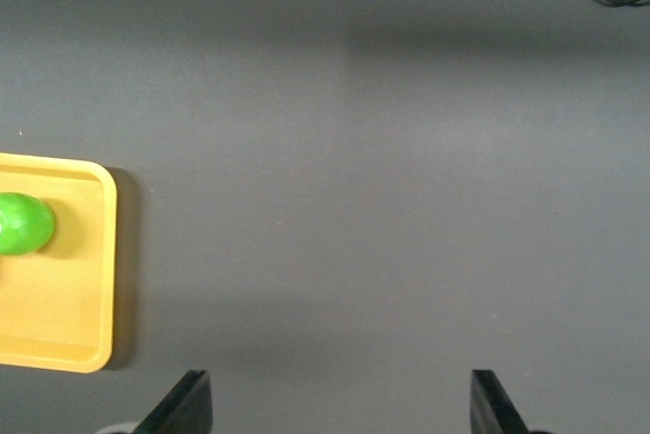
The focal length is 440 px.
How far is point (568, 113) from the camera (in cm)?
52.4
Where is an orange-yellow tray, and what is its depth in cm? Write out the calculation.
Pixel: (54, 291)
Endpoints: (54, 159), (54, 369)
Size in pixels = 369 - 159 = 210 px
True size: about 26.8 cm
Distance from the camera = focal length * true size / size in pixels = 440 * 26.8 / 210 = 56.2 cm
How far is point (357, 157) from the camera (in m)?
0.541
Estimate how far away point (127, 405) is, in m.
0.591
